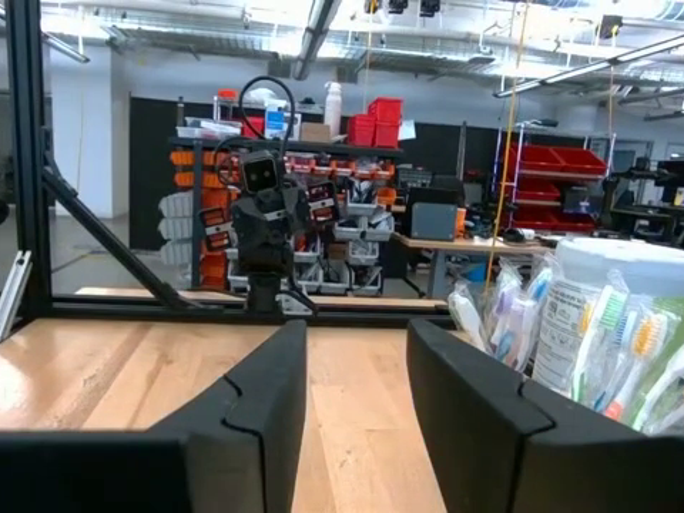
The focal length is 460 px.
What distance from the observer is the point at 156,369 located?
558mm

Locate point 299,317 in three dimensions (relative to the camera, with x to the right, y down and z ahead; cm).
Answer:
(-7.2, 10.1, 76.8)

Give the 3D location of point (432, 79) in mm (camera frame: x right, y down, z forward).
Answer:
(934, -1855, 4873)

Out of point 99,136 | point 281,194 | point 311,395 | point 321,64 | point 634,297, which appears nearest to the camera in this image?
point 634,297

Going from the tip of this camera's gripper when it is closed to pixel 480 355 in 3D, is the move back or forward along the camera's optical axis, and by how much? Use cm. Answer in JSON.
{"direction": "back", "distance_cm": 2.3}

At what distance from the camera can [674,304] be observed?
1.200 ft

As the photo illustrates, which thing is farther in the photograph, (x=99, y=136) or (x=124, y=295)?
(x=99, y=136)

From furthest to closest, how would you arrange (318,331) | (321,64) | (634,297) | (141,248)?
(321,64)
(141,248)
(318,331)
(634,297)

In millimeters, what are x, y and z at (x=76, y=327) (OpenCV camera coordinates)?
(-404, 107, 668)

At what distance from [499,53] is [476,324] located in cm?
510.4

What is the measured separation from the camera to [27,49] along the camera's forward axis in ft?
2.034

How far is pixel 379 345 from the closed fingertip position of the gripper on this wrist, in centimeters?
61.7

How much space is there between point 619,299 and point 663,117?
226.73 inches

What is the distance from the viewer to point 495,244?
94.86 inches

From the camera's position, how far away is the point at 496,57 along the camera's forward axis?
15.823 ft

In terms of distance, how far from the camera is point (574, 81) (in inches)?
196.68

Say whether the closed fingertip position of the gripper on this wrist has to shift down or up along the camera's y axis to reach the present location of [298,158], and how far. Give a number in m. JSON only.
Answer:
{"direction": "up", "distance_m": 0.517}

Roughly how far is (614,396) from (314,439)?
262mm

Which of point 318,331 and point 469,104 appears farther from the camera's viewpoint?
point 469,104

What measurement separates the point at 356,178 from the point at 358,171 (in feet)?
0.122

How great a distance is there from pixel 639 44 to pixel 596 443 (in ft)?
18.107

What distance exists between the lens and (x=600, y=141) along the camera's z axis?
5.021 metres

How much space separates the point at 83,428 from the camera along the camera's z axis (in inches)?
16.63

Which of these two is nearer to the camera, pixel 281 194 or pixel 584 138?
pixel 281 194

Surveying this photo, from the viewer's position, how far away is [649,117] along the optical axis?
501.3 cm

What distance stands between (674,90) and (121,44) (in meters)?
5.650

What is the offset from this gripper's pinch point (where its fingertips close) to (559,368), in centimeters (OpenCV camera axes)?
(18.4, 7.8, 29.9)
